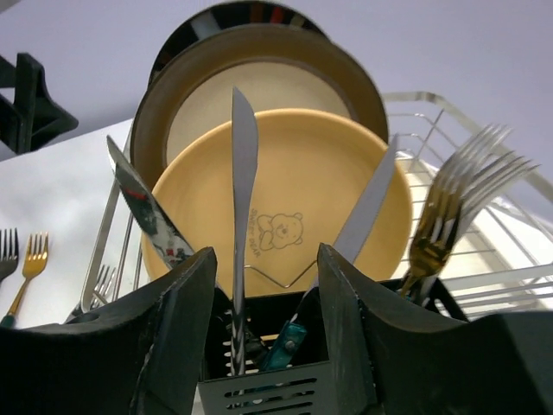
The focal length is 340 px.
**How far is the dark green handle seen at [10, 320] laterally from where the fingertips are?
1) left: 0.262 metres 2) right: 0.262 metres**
1) left: 0.262 metres

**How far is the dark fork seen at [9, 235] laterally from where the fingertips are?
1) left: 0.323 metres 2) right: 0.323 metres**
1) left: 0.323 metres

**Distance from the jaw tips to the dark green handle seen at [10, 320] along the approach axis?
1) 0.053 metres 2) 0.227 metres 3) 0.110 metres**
1) 0.053 metres

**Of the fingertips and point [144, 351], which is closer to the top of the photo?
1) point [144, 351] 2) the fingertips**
2) the fingertips

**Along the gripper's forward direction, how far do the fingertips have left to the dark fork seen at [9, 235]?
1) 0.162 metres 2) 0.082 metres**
1) 0.162 metres

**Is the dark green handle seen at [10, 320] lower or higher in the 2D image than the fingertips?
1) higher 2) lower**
2) lower

